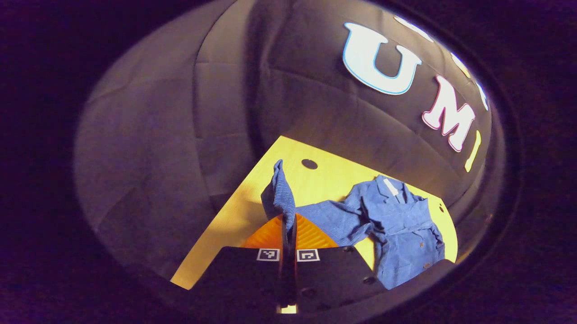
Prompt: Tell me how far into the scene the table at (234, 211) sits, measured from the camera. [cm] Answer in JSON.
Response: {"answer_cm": 26.7}

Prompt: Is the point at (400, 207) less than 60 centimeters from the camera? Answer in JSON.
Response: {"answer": true}

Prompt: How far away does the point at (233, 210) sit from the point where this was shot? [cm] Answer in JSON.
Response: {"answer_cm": 26.7}

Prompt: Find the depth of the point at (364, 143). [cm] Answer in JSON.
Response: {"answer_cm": 50.1}

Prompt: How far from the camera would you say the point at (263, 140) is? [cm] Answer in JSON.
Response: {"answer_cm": 59.9}

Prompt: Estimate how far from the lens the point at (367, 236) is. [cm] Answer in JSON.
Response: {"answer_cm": 26.5}

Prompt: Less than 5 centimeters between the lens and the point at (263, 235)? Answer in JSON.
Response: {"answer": false}

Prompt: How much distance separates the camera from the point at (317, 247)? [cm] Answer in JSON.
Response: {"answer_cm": 8.3}

